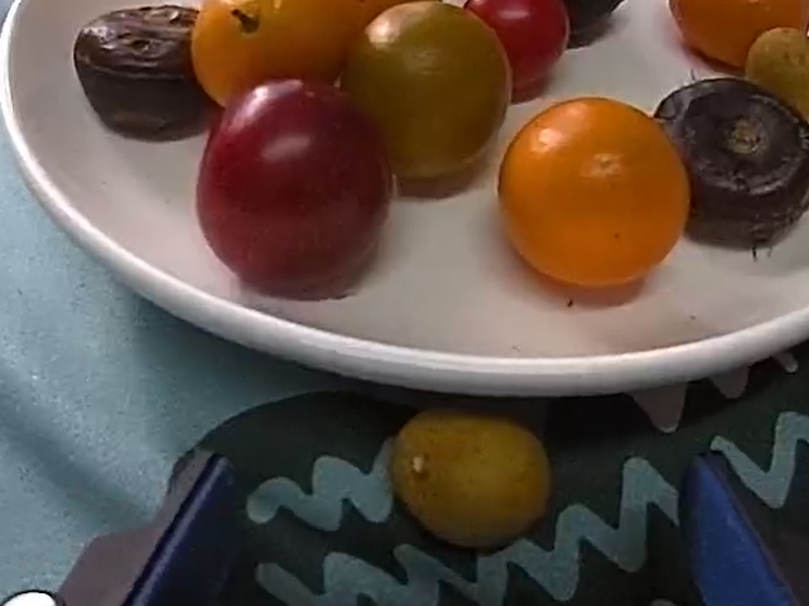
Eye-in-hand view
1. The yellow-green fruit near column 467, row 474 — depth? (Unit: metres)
0.122 m, roughly.
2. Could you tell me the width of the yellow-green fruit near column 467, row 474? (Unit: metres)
I'd say 0.027 m.
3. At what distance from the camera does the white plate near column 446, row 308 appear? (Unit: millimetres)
Approximately 156 mm.
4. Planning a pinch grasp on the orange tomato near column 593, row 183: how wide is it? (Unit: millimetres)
I'd say 37 mm.
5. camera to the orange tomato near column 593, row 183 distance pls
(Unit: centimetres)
Approximately 14.2 cm.
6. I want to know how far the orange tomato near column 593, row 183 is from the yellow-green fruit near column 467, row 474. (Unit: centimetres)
Somewhere around 5.7 cm.
